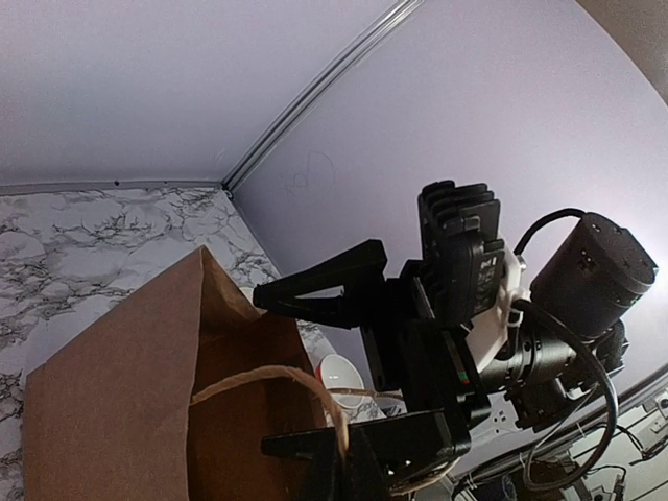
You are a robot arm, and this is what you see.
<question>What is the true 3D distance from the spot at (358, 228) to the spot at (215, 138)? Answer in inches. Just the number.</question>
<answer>15.1</answer>
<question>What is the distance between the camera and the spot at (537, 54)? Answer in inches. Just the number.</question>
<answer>22.7</answer>
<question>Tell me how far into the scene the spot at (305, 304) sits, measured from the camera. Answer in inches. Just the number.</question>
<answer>8.4</answer>
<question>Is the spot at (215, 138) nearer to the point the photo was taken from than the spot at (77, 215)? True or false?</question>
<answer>False</answer>
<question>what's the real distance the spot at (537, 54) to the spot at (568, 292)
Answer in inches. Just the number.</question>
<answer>26.5</answer>
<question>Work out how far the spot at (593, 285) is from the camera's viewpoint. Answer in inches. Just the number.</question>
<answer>5.9</answer>
